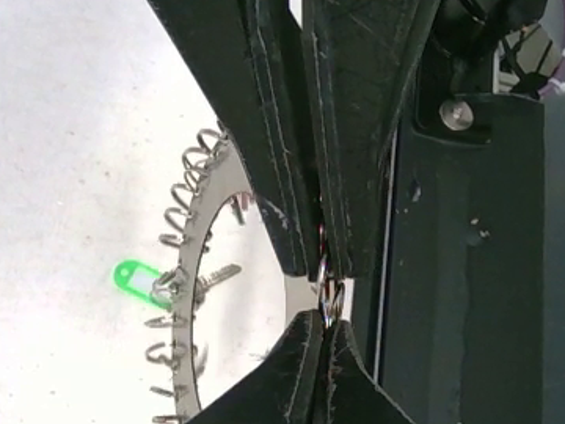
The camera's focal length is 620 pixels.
(1) farther from camera: the spot at (391, 25) than the spot at (437, 76)?
Solution: No.
(2) please estimate depth for the green key at (134, 280)
Solution: 44.2 centimeters.
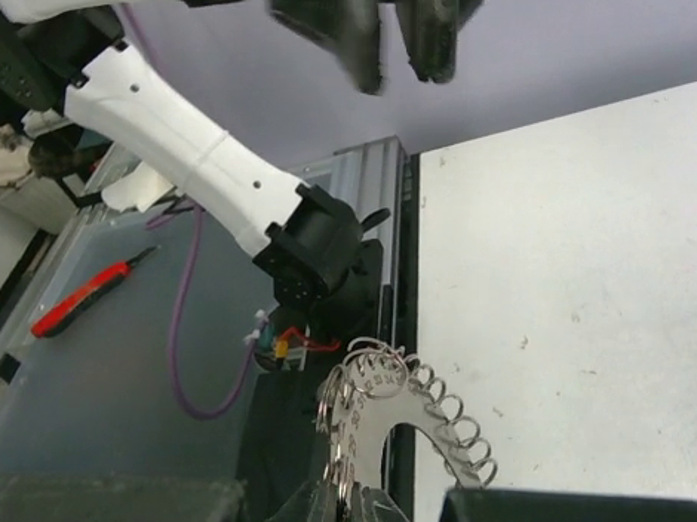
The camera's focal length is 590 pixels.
(3) farther from camera: the spot at (475, 341) than the spot at (42, 442)?
Solution: No.
(4) please estimate depth for the spot at (417, 206)
Solution: 65.4 centimeters.
